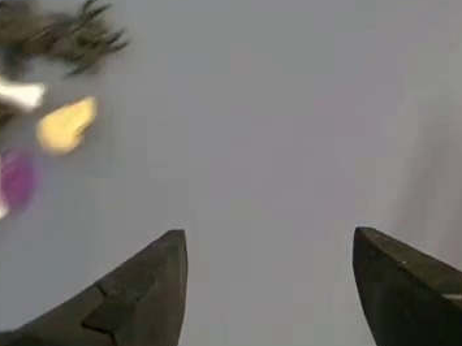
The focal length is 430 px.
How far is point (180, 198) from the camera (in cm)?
19.2
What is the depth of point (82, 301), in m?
0.069
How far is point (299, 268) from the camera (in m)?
0.219
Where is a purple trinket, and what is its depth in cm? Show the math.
Location: (17, 171)
Opposite edges: (18, 151), (18, 210)
Span in the image = 210 - 151 = 59 px
Actual span ≈ 2.3 cm
Distance from the camera = focal length · actual span / span in the image = 430 · 2.3 / 59 = 16.8 cm
